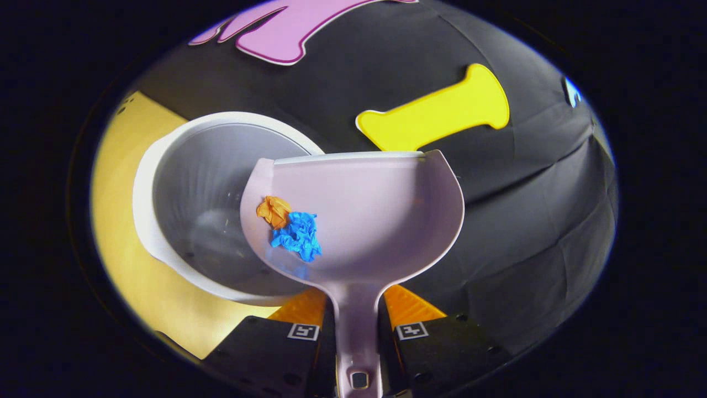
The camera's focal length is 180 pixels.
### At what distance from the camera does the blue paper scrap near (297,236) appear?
approximately 15.3 centimetres

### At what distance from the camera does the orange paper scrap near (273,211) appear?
approximately 16.0 centimetres

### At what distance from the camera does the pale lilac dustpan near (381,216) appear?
approximately 16.7 centimetres

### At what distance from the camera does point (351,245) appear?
approximately 16.0 centimetres

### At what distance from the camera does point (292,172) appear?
approximately 17.9 centimetres

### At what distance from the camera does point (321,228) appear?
approximately 16.6 centimetres

